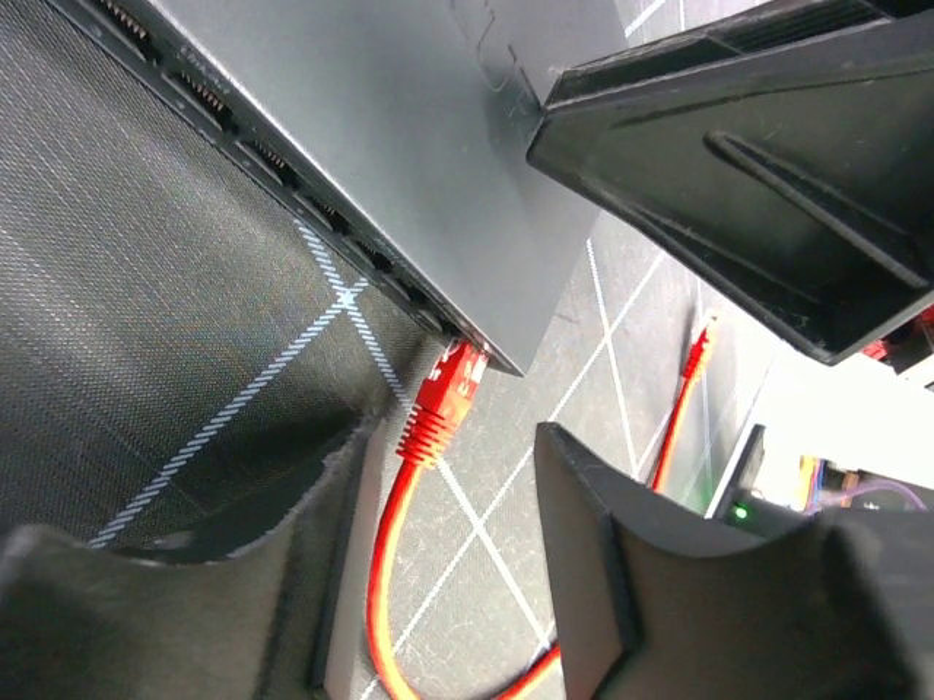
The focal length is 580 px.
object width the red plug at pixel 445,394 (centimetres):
1.4
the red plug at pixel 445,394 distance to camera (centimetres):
14.7
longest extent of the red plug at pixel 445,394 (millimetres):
34
